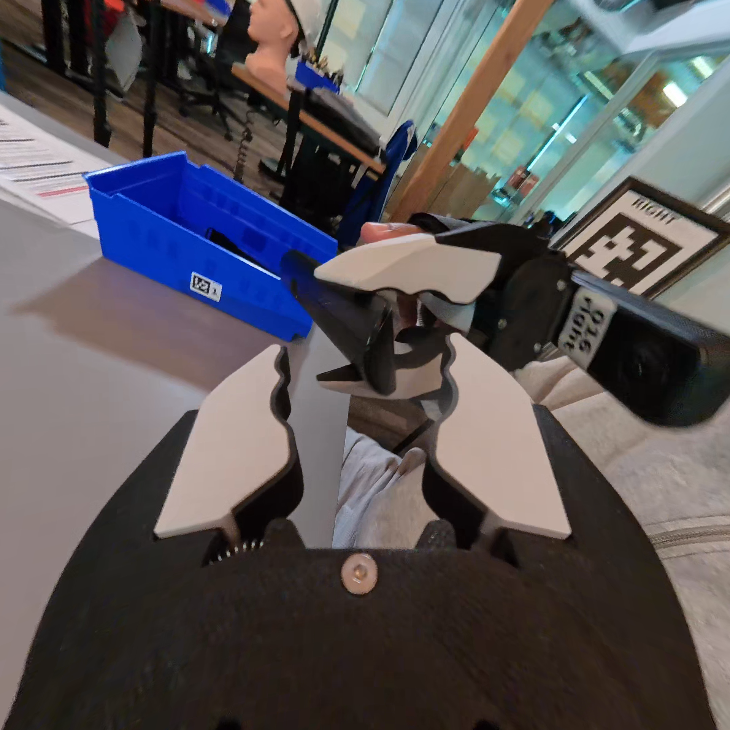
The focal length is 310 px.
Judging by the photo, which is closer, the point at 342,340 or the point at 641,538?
the point at 641,538

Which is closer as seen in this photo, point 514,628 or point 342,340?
point 514,628

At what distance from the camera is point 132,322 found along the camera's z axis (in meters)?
0.363

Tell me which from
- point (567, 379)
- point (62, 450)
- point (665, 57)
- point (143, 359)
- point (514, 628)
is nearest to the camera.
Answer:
point (514, 628)

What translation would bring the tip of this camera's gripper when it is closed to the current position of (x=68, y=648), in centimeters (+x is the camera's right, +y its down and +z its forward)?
(-4.2, 5.1, -9.9)

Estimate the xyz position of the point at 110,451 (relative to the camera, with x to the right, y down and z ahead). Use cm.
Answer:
(-22.4, 7.7, 27.0)

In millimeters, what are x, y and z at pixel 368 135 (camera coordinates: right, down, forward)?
(19, -1101, 1470)

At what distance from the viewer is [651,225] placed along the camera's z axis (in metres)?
0.669

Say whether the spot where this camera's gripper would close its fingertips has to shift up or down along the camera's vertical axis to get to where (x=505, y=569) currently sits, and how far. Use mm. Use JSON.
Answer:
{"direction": "down", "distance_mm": 43}

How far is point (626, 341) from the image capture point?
145 mm

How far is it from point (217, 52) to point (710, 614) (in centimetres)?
398.4

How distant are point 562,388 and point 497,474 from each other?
0.369 m

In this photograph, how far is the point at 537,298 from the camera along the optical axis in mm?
175

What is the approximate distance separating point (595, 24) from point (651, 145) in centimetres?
175.9

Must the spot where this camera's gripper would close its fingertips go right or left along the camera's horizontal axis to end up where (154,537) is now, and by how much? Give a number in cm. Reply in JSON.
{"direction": "left", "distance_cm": 3.9}

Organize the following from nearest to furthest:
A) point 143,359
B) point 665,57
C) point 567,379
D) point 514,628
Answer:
point 514,628 < point 143,359 < point 567,379 < point 665,57

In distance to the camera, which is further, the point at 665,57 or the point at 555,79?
the point at 555,79

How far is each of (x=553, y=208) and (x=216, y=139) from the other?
4050mm

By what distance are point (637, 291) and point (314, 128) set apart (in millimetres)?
1436

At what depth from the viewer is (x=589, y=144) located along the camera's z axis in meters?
3.061

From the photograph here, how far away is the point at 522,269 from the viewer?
16.1 cm

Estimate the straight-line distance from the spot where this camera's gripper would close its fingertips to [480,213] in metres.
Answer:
5.190

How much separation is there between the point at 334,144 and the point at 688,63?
11.887 ft

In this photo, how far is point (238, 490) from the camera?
2.63 inches

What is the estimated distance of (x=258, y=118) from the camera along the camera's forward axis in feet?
12.916

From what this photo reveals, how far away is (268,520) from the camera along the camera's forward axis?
70 millimetres

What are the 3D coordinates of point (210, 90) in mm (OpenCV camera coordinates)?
(-1571, -2792, 3113)
